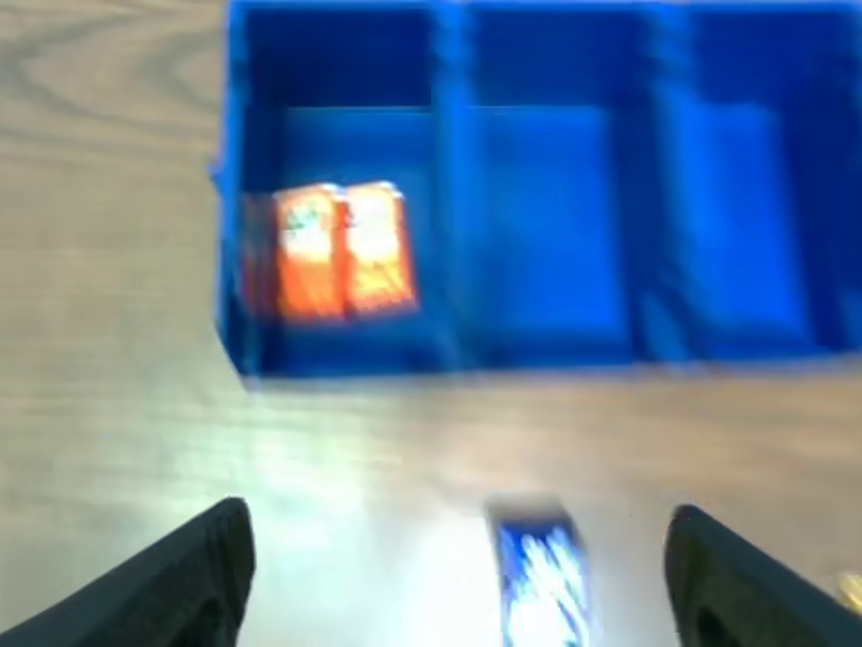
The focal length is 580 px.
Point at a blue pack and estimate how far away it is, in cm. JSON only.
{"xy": [536, 574], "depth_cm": 26.9}
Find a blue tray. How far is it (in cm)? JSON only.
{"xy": [568, 214], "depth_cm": 33.0}
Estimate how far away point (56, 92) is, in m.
0.327
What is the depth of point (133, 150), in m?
0.323
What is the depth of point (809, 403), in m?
0.319
